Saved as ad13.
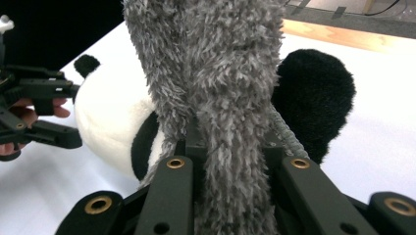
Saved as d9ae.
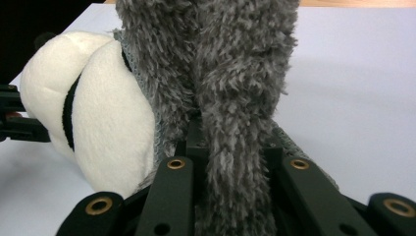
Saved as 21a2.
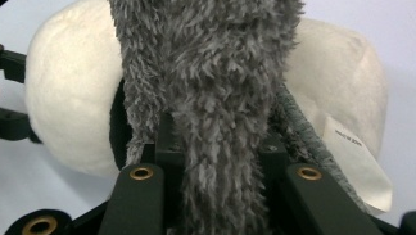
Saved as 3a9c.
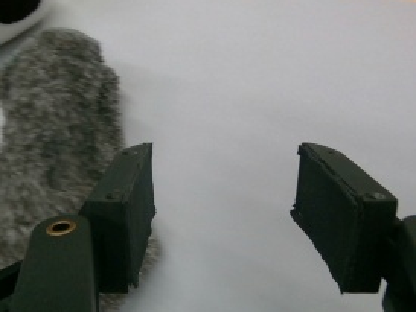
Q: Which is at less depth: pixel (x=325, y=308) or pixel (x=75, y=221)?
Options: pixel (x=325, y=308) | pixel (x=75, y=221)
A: pixel (x=75, y=221)
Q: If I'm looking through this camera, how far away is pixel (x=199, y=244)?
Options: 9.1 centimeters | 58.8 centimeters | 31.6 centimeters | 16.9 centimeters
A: 16.9 centimeters
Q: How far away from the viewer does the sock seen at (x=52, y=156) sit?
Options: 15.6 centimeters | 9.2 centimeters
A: 15.6 centimeters
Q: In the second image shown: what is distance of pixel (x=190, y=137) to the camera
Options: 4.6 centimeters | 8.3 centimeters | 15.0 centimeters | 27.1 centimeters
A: 8.3 centimeters
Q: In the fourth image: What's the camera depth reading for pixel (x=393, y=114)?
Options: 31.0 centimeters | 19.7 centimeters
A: 19.7 centimeters
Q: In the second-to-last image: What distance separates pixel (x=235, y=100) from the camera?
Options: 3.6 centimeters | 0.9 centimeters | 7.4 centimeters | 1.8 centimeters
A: 7.4 centimeters
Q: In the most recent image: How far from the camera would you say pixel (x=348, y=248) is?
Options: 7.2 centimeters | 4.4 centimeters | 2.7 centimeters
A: 7.2 centimeters
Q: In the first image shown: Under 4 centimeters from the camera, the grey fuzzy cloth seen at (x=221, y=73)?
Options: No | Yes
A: No
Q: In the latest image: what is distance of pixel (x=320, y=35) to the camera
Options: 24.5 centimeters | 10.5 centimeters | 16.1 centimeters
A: 24.5 centimeters
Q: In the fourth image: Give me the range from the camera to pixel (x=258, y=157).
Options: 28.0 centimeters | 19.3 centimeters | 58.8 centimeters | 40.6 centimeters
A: 19.3 centimeters
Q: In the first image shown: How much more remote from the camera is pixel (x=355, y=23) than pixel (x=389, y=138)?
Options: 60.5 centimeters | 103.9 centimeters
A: 103.9 centimeters
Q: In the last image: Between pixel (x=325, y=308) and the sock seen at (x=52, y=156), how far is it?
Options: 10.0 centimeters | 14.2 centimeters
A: 14.2 centimeters
